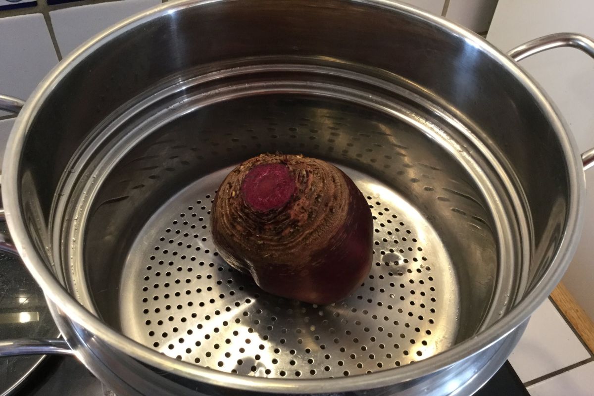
Query: How far back from the lens is the beetroot? Answer in millimetres.
Result: 397
Query: How far back from the lens is the perforated steamer base? Answer in millimetres.
Result: 443
Query: How far back from the lens is the pink beetroot flesh? Answer in millimetres.
Result: 403
